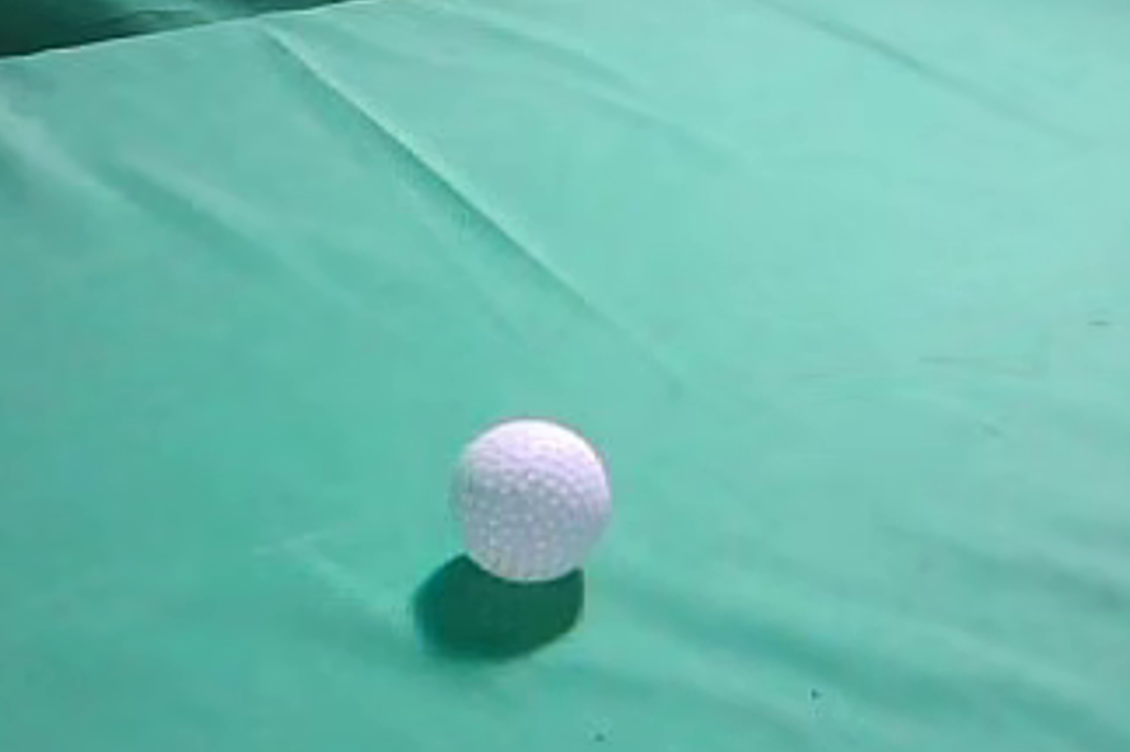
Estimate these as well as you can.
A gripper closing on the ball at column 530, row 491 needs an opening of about 0.04 meters.
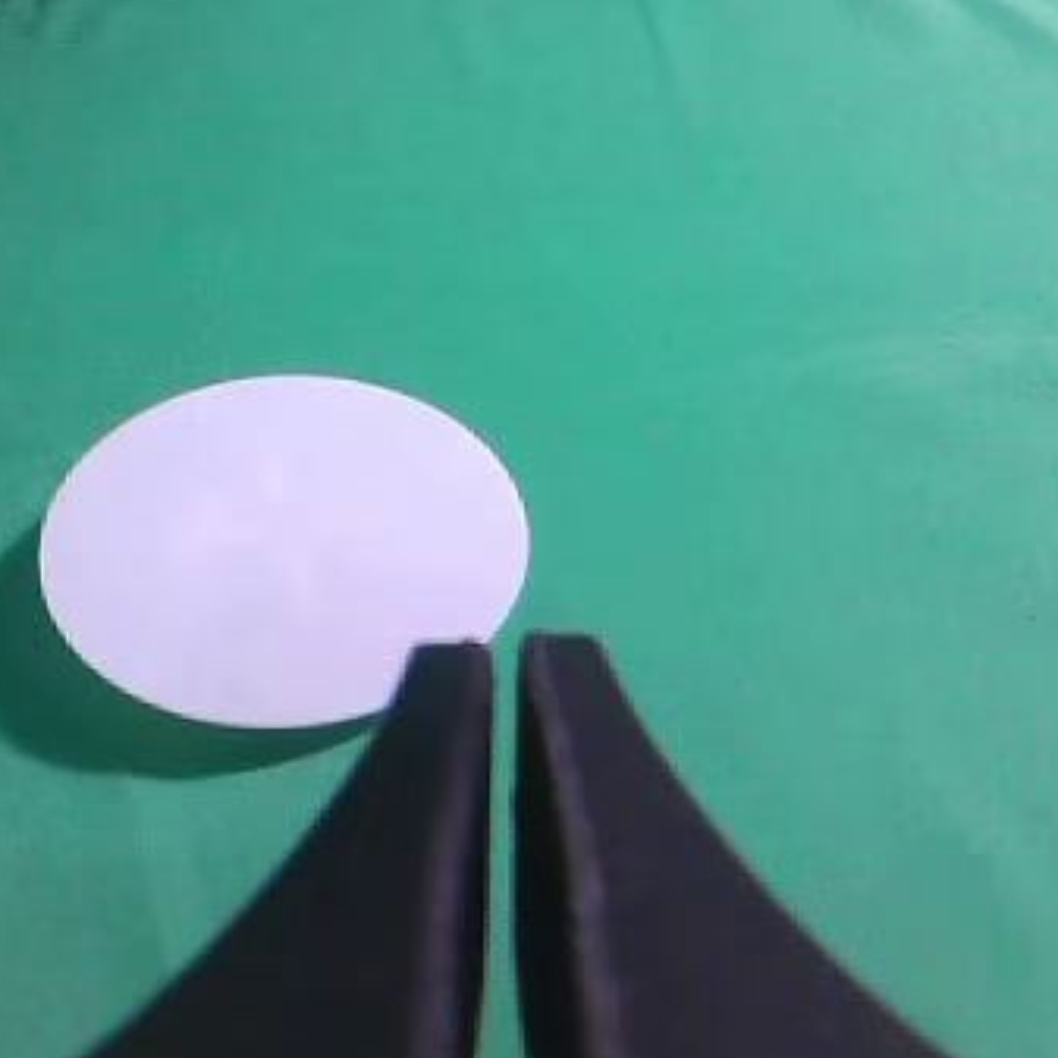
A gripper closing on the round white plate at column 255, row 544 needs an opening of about 0.12 meters.
